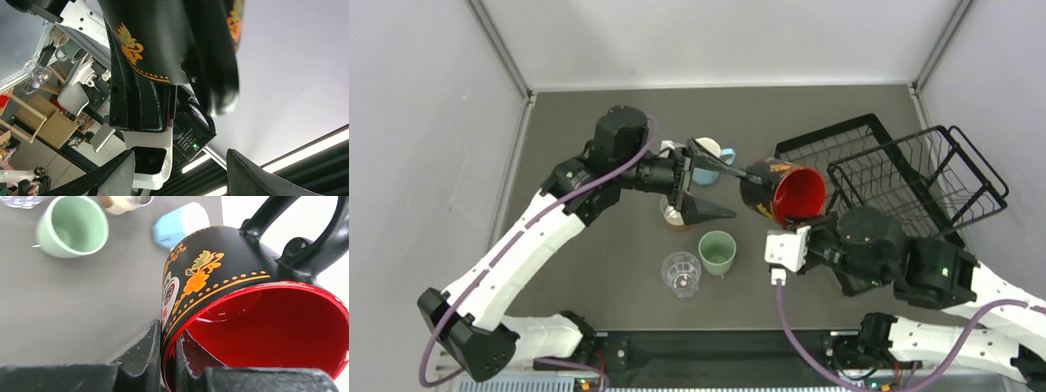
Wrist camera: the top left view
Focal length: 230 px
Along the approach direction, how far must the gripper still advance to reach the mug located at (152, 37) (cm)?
4.5 cm.

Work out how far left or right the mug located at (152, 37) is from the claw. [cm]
Left 1.7 cm.

